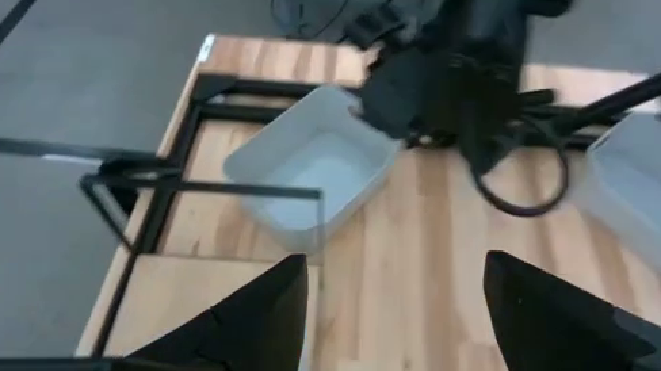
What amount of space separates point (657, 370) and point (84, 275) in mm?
1589

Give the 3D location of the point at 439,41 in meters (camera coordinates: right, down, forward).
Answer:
(0.075, -0.099, 0.300)

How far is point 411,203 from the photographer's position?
578 millimetres

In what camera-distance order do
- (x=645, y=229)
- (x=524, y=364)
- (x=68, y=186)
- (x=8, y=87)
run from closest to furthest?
(x=524, y=364), (x=645, y=229), (x=68, y=186), (x=8, y=87)

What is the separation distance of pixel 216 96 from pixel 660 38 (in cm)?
247.4

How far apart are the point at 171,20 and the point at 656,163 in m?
2.190

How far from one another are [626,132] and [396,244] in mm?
364

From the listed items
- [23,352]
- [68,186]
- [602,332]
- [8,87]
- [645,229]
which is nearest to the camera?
[602,332]

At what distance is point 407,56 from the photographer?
334 millimetres

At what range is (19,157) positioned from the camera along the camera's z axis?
168.0 cm

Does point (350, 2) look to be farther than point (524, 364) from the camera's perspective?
Yes

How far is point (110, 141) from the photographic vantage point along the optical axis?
69.00 inches

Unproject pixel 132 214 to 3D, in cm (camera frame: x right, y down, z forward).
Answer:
(-24.7, 3.7, 55.9)

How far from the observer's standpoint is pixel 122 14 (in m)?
2.248

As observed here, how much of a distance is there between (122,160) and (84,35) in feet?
6.386

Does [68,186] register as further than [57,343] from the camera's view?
Yes

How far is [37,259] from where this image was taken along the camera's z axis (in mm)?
1428

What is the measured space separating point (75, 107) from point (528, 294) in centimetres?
211.2

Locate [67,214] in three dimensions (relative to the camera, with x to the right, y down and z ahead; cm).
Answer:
(-89.2, 10.0, 152.9)

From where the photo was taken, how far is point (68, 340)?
127.5 centimetres

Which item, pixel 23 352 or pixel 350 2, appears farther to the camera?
pixel 350 2

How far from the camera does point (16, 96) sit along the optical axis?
6.225 ft

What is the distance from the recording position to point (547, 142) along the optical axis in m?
0.635
